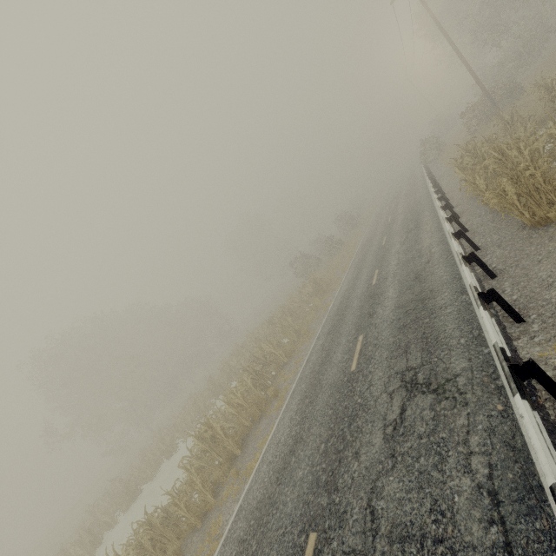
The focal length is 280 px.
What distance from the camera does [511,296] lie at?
593 cm

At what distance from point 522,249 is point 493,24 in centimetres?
2795

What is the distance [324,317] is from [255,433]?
7.48 meters

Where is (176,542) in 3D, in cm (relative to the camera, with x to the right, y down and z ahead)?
(-328, 858, 902)

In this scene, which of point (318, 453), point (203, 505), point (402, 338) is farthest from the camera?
point (203, 505)

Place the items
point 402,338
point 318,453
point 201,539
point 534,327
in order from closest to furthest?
point 534,327
point 318,453
point 402,338
point 201,539

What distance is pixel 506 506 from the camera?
3.17 metres

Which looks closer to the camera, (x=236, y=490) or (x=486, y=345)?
(x=486, y=345)

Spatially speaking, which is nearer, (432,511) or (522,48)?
(432,511)

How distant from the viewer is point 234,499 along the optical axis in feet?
27.5

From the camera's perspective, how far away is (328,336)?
12359 mm

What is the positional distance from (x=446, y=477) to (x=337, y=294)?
13.7 metres

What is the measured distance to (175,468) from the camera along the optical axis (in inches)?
750

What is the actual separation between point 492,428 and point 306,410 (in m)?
5.46

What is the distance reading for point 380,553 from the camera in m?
3.73

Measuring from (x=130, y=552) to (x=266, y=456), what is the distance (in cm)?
534

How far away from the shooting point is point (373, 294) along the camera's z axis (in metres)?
11.8

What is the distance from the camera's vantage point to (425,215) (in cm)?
1580

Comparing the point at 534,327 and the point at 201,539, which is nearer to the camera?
the point at 534,327

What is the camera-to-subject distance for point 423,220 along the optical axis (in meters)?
15.2

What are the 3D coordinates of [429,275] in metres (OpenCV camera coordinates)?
(5.05, -0.07, 9.27)
